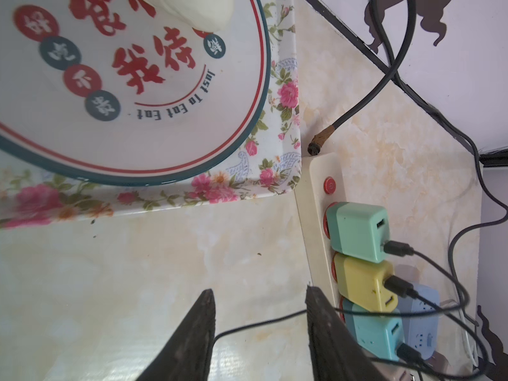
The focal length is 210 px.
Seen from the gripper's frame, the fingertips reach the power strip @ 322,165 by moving 0.06 m right, 0.01 m up and 0.13 m forward.
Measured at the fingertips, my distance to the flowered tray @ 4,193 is 0.15 m.
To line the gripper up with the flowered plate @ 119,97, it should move 0.09 m left and 0.07 m up.
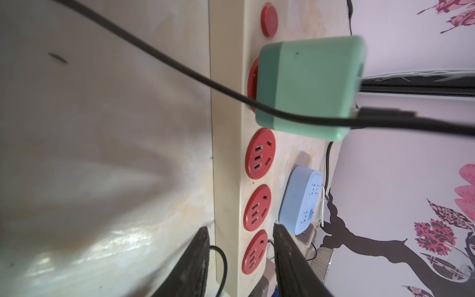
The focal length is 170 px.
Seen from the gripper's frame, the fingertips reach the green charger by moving 0.03 m right, 0.08 m up and 0.02 m forward.
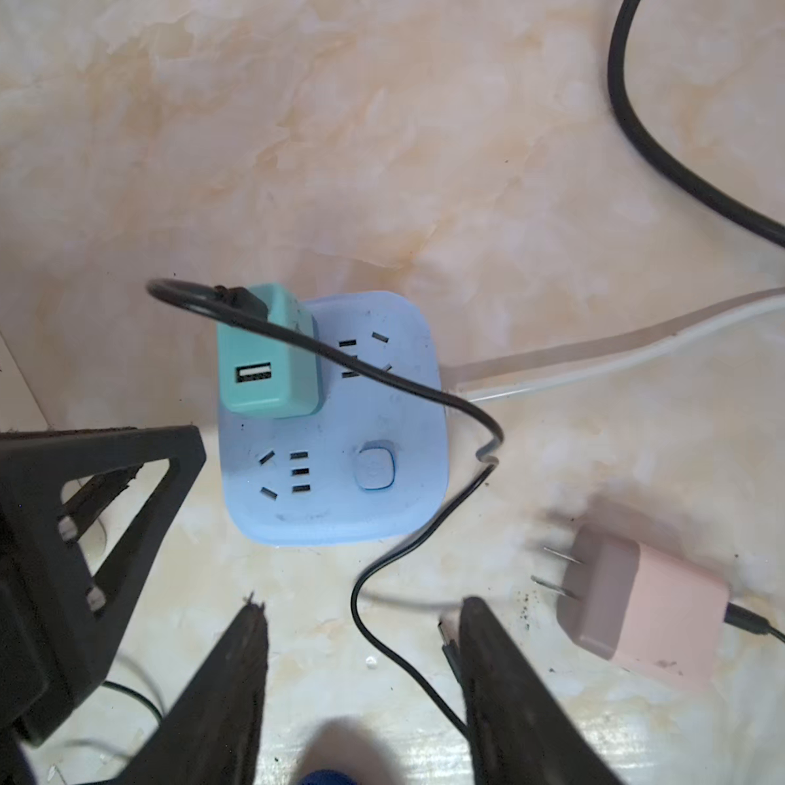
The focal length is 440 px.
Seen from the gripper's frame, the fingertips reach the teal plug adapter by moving 0.03 m left, 0.02 m up and 0.07 m forward.
